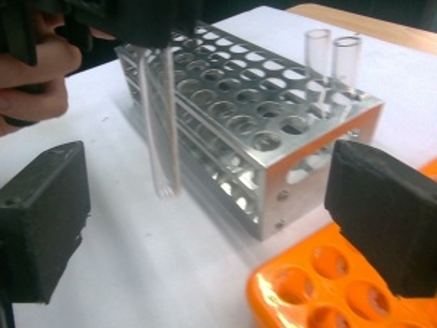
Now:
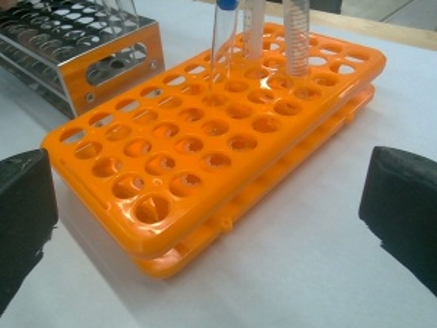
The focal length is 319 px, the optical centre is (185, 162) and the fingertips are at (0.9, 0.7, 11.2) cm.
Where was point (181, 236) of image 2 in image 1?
out of view
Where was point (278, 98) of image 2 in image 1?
out of view
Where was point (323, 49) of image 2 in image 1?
out of view
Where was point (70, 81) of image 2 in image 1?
[271, 181]
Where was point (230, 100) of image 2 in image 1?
out of view
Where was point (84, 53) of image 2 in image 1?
[296, 148]
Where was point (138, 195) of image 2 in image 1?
out of view
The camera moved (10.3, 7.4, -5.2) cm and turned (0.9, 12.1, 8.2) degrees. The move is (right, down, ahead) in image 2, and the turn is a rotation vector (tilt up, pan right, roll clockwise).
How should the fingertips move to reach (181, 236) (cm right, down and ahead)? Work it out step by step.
In image 1: out of view, so can't triangulate
Estimated depth ≈ 15.7 cm
Right of the camera = (x - centre x) * depth / focal length = (181 - 185) * 15.7 / 319 = -0.2 cm
Down from the camera = (y - centre y) * depth / focal length = (236 - 162) * 15.7 / 319 = 3.6 cm
Offset = (right, down, depth) - fingertips = (-0.2, 3.6, 15.7) - (0.9, 0.7, 11.2) = (-1.1, 2.9, 4.5) cm
Between the fingers? no
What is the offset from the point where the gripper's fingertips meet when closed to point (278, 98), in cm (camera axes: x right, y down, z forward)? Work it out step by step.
In image 1: out of view, so can't triangulate
Estimated depth ≈ 21.6 cm
Right of the camera = (x - centre x) * depth / focal length = (278 - 185) * 21.6 / 319 = 6.3 cm
Down from the camera = (y - centre y) * depth / focal length = (98 - 162) * 21.6 / 319 = -4.3 cm
Offset = (right, down, depth) - fingertips = (6.3, -4.3, 21.6) - (0.9, 0.7, 11.2) = (5.4, -5.0, 10.4) cm
Between the fingers? no
